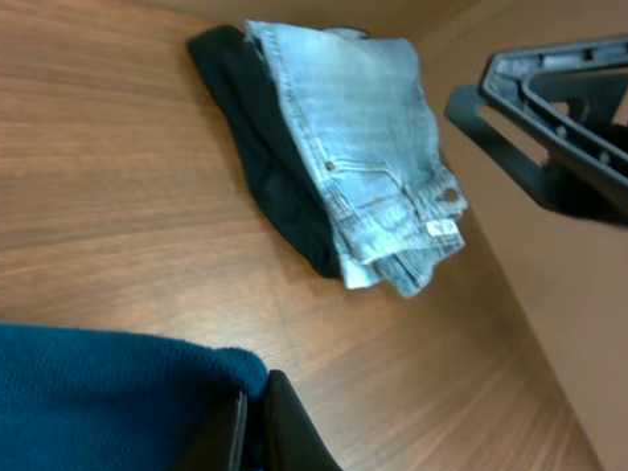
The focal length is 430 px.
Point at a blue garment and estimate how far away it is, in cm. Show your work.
Position in the image: (357, 114)
Edges: (325, 31), (426, 284)
Span in pixels = sqrt((426 - 325)**2 + (284 - 31)**2) = 272 px
True span ~ 28.5 cm
Depth = focal length * true span / span in pixels = 430 * 28.5 / 272 = 45.1 cm
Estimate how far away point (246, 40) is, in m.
0.404
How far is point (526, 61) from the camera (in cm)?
15.0
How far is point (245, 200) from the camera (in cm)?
40.5
